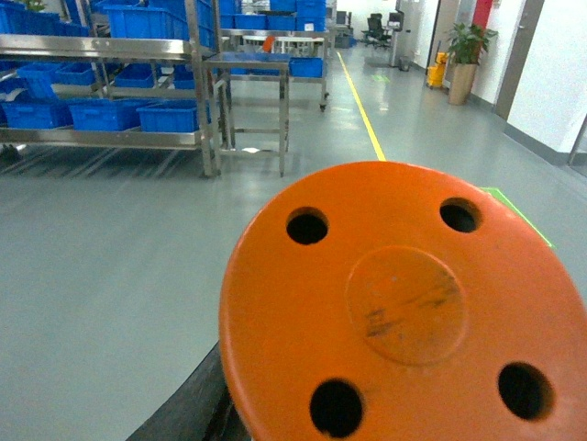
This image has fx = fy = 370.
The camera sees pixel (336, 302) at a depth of 7.5 cm.
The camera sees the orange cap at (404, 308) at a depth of 7.2 cm.
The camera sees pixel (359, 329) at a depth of 7.2 cm.
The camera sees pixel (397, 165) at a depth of 9.3 cm.
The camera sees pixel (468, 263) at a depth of 7.9 cm.
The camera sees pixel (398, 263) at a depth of 7.7 cm.
